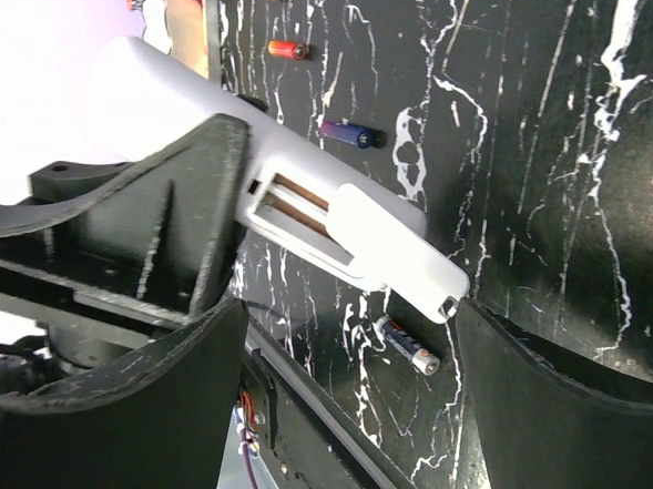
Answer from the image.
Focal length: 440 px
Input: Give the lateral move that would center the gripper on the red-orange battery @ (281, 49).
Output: 5.0 centimetres to the left
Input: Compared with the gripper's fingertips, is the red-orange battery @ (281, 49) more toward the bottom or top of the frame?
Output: top
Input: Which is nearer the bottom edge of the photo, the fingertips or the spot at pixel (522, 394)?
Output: the spot at pixel (522, 394)
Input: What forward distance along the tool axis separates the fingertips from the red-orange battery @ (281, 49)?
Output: 21.7 centimetres
